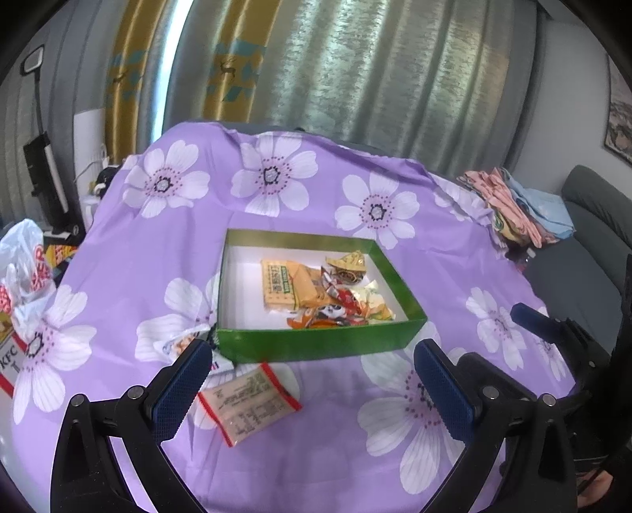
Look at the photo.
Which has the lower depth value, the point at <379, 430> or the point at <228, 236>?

The point at <379, 430>.

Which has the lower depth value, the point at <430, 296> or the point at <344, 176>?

The point at <430, 296>.

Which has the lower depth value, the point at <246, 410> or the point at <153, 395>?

The point at <153, 395>.

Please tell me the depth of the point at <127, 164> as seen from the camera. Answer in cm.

Approx. 46.6 cm.

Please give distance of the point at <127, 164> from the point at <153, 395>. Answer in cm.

Approx. 68.6 cm.

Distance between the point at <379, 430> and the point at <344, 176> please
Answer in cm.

Approx. 56.8 cm.

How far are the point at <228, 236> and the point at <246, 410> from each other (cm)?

Approx. 26.2 cm.

